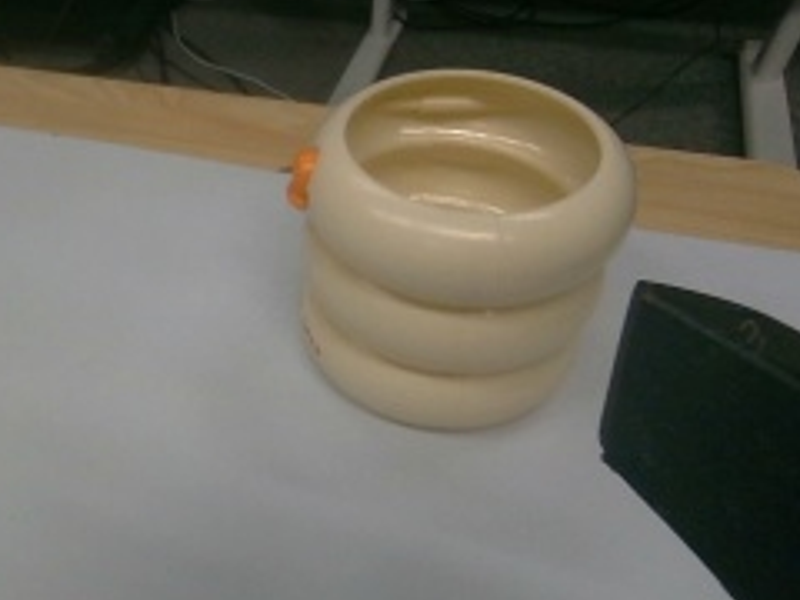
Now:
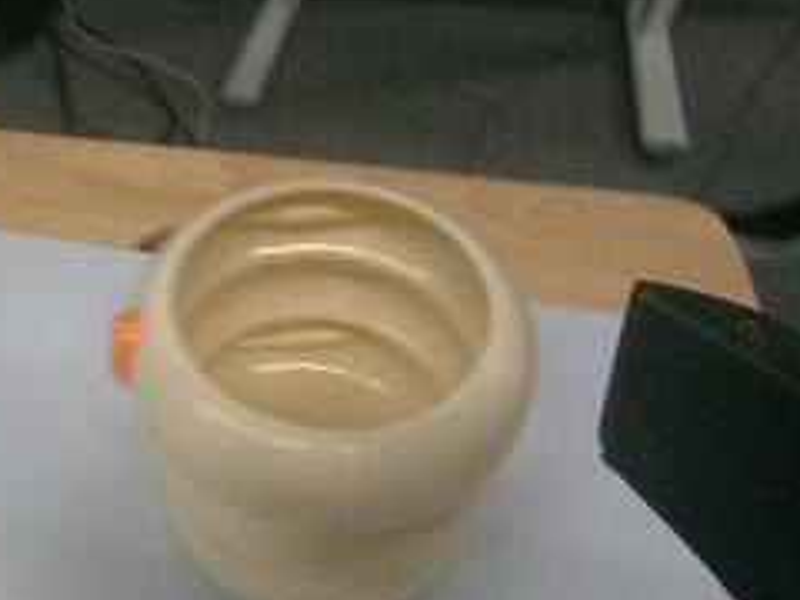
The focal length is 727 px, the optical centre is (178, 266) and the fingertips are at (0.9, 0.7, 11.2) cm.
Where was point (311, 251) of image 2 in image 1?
[447, 136]
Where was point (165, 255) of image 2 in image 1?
[333, 117]
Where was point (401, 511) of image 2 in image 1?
[520, 293]
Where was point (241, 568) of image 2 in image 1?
[373, 368]
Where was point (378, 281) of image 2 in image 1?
[495, 169]
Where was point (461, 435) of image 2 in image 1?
[573, 232]
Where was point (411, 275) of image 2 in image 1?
[530, 155]
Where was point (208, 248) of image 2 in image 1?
[363, 122]
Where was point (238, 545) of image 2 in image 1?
[374, 335]
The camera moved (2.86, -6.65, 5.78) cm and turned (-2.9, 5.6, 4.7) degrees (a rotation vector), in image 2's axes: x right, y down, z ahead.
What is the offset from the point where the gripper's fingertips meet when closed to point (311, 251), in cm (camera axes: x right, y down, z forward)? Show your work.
Match in image 1: (447, 136)
Lens distortion: small
Corrected for the turn = (447, 136) rotated by (2.9, -5.6, -4.7) degrees = (359, 84)
Shift in y = 84 − 251 = -167 px
Pixels from centre = 84 − 266 = -182 px
Depth = (focal length × move down − pixels from centre × move ahead) / shift = (727 × (-6.65) − (-182) × 5.78) / (-167) = (-4834.55 − (-1051.96)) / (-167) = -3782.59 / (-167) = 22.7 cm
Right of the camera = (x − centre x) × depth / focal length = (311 − 178) × 22.7 / 727 = 4.2 cm
Down from the camera = (y − centre y) × depth / focal length = (251 − 266) × 22.7 / 727 = -0.5 cm
Offset = (right, down, depth) − fingertips = (4.2, -0.5, 22.7) − (0.9, 0.7, 11.2) = (3.3, -1.2, 11.5) cm
Would the fingertips close on that exact spot? no
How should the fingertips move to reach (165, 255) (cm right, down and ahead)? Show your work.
Match in image 1: (333, 117)
Lens distortion: small
Corrected for the turn = (333, 117) rotated by (2.9, -5.6, -4.7) degrees = (247, 71)
Shift in y = 71 − 255 = -184 px
Pixels from centre = 71 − 266 = -195 px
Depth = (focal length × move down − pixels from centre × move ahead) / shift = (727 × (-6.65) − (-195) × 5.78) / (-184) = (-4834.55 − (-1127.1)) / (-184) = -3707.45 / (-184) = 20.1 cm
Right of the camera = (x − centre x) × depth / focal length = (165 − 178) × 20.1 / 727 = -0.4 cm
Down from the camera = (y − centre y) × depth / focal length = (255 − 266) × 20.1 / 727 = -0.3 cm
Offset = (right, down, depth) − fingertips = (-0.4, -0.3, 20.1) − (0.9, 0.7, 11.2) = (-1.3, -1.0, 8.9) cm
Would the fingertips close on that exact spot? no
